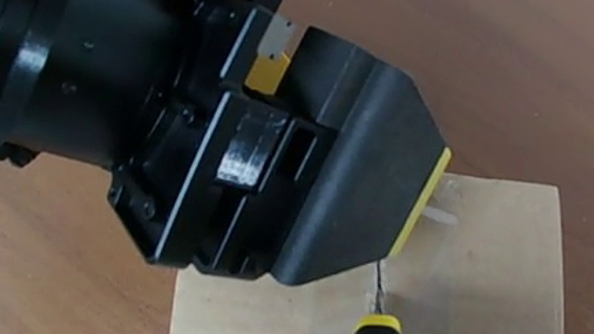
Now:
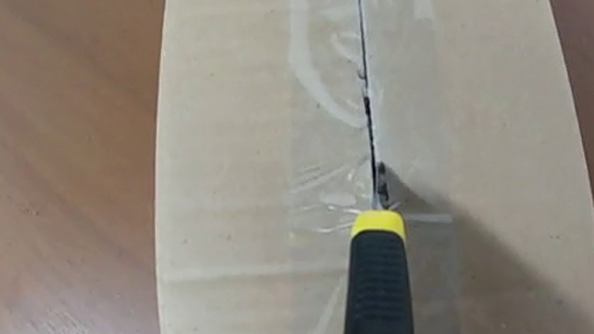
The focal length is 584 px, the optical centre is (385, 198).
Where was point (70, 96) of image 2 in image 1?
[61, 295]
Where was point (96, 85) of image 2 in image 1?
[87, 285]
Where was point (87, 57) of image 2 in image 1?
[73, 251]
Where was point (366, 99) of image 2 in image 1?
out of view
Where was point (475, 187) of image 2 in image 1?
out of view
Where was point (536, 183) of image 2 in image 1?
out of view
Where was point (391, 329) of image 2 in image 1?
on the gripper
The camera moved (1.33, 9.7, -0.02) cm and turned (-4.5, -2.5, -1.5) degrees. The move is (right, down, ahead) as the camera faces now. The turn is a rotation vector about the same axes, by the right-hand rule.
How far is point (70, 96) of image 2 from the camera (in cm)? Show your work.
Match in image 1: (61, 295)
Lens distortion: too large to triangulate
Depth by eye ~ 33.5 cm
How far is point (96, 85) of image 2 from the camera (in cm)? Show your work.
Match in image 1: (87, 285)
Lens distortion: too large to triangulate
Depth by eye ~ 33.8 cm
